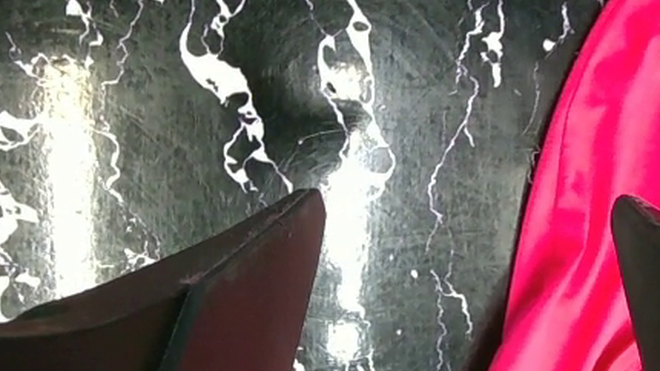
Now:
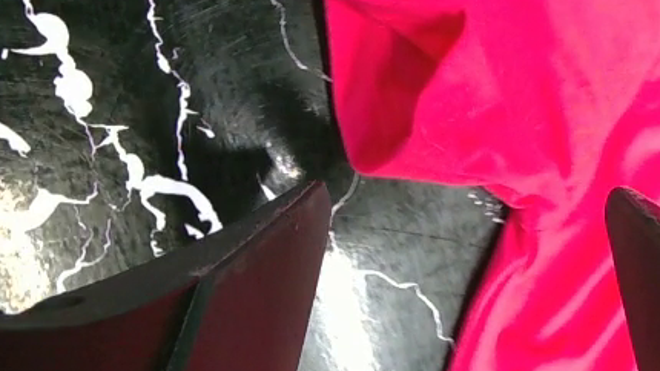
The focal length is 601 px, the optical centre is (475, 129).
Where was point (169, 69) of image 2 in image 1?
out of view
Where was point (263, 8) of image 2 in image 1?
out of view
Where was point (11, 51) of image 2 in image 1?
out of view
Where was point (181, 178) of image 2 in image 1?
out of view
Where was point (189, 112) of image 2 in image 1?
out of view
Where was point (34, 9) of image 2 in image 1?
out of view
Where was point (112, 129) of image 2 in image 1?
out of view
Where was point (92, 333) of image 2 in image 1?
on the gripper
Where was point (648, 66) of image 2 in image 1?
out of view
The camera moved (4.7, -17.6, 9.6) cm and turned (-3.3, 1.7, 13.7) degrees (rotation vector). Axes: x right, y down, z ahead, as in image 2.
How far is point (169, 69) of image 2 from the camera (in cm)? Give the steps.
In image 1: out of view, so can't triangulate
Depth ≈ 17.0 cm
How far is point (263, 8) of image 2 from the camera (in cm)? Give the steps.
In image 1: out of view, so can't triangulate
Depth ≈ 18.1 cm
